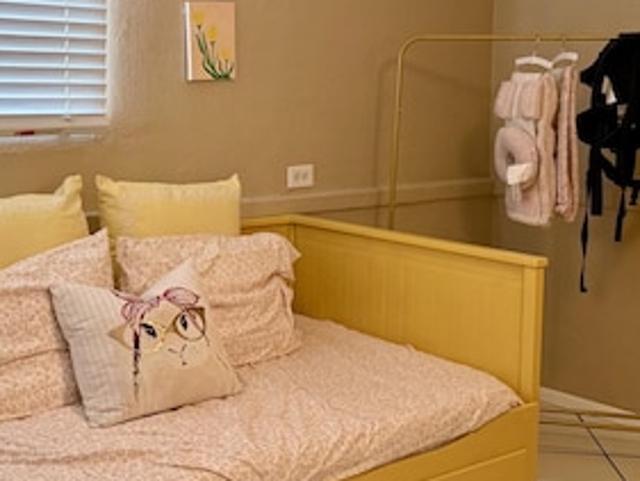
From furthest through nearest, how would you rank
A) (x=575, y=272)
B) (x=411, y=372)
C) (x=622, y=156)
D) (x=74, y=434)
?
(x=575, y=272) > (x=622, y=156) > (x=411, y=372) > (x=74, y=434)

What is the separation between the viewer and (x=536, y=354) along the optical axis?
291 centimetres

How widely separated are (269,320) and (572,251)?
178 cm

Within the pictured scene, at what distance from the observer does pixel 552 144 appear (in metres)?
3.56

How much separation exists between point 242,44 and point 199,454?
168 cm

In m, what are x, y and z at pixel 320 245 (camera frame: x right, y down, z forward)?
(-0.01, 0.01, 3.48)

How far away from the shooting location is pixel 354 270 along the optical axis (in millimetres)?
3354

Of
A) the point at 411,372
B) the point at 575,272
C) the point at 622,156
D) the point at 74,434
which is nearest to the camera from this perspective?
the point at 74,434

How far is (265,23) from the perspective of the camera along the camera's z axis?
3.53 metres

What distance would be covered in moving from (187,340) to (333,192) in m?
1.43

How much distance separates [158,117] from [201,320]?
89 centimetres

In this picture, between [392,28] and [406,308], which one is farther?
[392,28]

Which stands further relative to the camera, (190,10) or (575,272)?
(575,272)

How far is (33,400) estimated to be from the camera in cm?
241

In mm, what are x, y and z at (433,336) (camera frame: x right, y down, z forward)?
(334, 285, 3130)

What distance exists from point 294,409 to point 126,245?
702 millimetres

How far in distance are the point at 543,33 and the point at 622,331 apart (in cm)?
125

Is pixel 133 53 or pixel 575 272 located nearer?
pixel 133 53

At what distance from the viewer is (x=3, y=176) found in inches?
112

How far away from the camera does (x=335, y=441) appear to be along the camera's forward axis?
245 centimetres

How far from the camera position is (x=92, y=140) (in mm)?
3062

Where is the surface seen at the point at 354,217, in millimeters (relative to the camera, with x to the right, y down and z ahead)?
(126, -91, 3983)

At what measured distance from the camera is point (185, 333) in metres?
2.55
